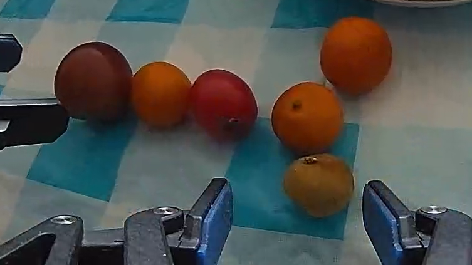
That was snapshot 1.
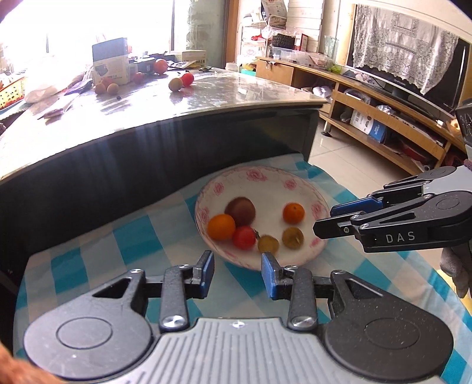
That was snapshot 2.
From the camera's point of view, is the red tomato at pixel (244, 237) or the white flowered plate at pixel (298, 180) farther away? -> the white flowered plate
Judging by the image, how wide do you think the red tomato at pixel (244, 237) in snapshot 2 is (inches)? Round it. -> 1 in
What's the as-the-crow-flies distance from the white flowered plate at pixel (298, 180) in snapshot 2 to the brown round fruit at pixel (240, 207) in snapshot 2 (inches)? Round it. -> 5 in
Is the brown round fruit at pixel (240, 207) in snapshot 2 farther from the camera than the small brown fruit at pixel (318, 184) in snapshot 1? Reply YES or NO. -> YES
